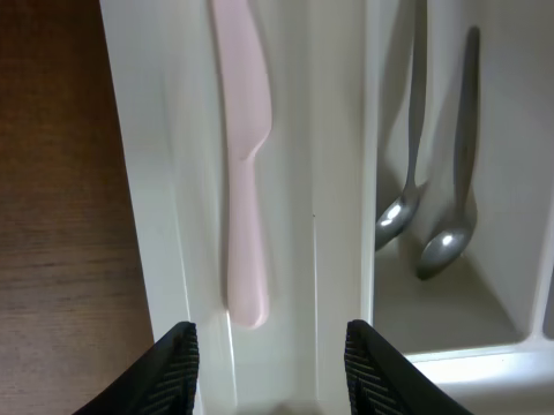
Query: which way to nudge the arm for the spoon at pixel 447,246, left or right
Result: right
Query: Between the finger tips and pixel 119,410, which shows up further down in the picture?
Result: pixel 119,410
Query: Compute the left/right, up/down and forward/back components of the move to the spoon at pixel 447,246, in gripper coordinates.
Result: 9.7 centimeters to the right, 3.8 centimeters down and 10.7 centimeters forward
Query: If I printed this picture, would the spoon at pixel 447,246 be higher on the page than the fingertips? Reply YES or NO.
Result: YES
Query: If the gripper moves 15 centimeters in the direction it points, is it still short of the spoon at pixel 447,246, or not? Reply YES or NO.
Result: NO
